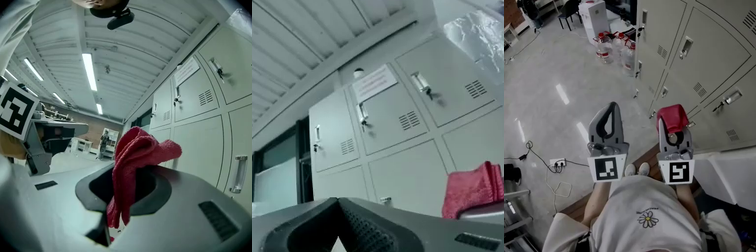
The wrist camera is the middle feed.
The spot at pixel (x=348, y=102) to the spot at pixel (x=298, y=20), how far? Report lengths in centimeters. 124.5
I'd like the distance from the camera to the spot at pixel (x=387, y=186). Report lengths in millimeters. 471
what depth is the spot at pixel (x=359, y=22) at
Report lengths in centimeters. 134.6
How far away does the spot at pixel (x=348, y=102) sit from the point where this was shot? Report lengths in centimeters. 69.1
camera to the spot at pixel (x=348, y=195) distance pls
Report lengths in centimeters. 49.9
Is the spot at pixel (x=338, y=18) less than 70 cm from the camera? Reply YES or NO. NO
